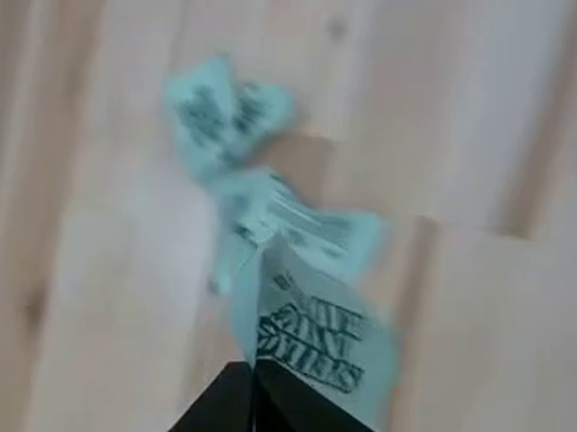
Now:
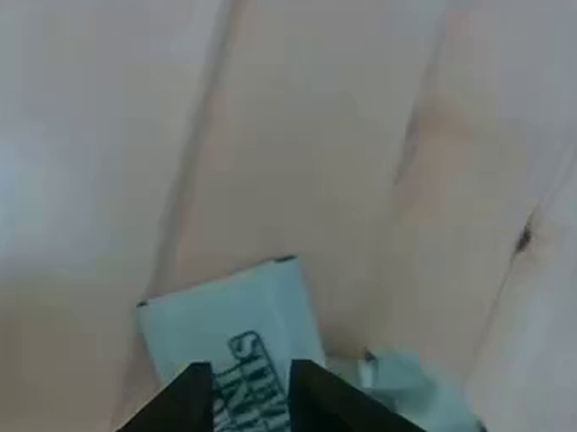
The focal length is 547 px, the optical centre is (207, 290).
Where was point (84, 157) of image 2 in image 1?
[143, 21]
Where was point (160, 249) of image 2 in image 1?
[172, 55]
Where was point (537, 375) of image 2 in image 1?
[355, 99]
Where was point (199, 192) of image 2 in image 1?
[186, 29]
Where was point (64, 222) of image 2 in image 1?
[136, 49]
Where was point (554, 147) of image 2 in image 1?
out of view
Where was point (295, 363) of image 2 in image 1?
on the gripper
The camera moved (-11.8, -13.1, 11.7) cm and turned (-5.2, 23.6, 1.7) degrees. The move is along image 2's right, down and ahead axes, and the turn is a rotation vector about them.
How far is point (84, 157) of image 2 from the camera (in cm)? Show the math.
Same point in image 1: (143, 21)
Lens distortion: small
Corrected for the turn = (143, 21) rotated by (5.2, -23.6, -1.7) degrees = (-136, -88)
Parallax in y = -88 − 157 = -245 px
Pixels from centre = -88 − 290 = -378 px
Depth = (focal length × move down − pixels from centre × move ahead) ÷ parallax = (547 × (-13.1) − (-378) × 11.7) ÷ (-245) = (-7165.7 − (-4422.6)) ÷ (-245) = -2743.1 ÷ (-245) = 11.2 cm
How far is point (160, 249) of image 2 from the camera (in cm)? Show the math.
Same point in image 1: (172, 55)
Lens distortion: small
Corrected for the turn = (172, 55) rotated by (5.2, -23.6, -1.7) degrees = (-93, -37)
Parallax in y = -37 − 249 = -286 px
Pixels from centre = -37 − 290 = -327 px
Depth = (focal length × move down − pixels from centre × move ahead) ÷ parallax = (547 × (-13.1) − (-327) × 11.7) ÷ (-286) = (-7165.7 − (-3825.9)) ÷ (-286) = -3339.8 ÷ (-286) = 11.7 cm
